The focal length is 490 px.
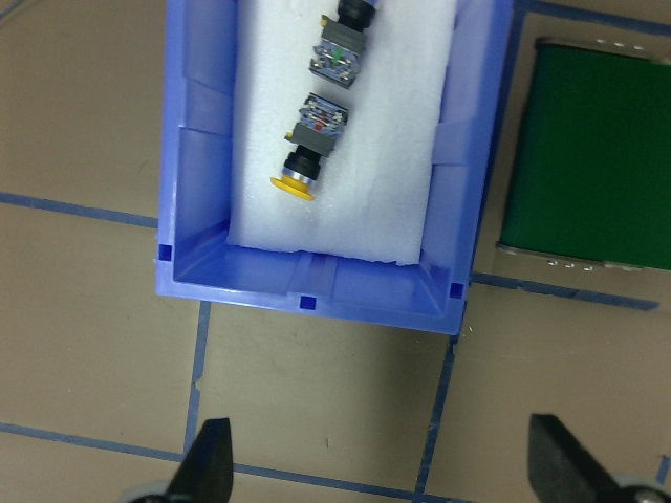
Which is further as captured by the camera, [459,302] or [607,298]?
[607,298]

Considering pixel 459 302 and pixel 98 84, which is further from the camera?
pixel 98 84

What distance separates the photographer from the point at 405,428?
413mm

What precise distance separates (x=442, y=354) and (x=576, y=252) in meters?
0.131

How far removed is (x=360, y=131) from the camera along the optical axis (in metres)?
0.365

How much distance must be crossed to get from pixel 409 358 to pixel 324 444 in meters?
0.106

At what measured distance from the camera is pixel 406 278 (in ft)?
1.198

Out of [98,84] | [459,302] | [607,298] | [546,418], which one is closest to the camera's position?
[546,418]

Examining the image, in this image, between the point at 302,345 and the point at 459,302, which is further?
the point at 302,345

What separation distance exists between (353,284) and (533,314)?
15.3 centimetres

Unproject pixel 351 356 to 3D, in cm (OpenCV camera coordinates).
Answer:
(1.1, 8.5, 40.0)

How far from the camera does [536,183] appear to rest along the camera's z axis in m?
0.365

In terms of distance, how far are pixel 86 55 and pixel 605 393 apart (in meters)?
0.479

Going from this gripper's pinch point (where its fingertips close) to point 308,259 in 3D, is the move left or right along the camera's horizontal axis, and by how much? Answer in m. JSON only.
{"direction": "left", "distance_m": 0.035}

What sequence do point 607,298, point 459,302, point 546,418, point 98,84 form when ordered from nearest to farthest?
point 546,418 < point 459,302 < point 98,84 < point 607,298

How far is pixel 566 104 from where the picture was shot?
353 mm

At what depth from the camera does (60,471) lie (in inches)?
16.40

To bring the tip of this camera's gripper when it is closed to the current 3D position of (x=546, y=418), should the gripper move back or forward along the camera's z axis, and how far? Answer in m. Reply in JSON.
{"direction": "back", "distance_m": 0.022}

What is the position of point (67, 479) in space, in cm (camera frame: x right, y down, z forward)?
(-23.4, 19.6, 41.8)

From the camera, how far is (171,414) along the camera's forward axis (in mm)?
407

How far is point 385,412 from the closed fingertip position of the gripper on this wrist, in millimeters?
263

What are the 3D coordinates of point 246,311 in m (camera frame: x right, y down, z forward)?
(-0.074, 0.047, 0.394)

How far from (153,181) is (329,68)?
155 millimetres

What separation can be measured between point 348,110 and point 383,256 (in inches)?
4.47

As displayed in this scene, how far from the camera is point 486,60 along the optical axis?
29.1 cm

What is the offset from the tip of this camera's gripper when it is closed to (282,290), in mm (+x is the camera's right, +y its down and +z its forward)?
(-50, -32, 164)

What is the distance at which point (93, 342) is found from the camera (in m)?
0.393
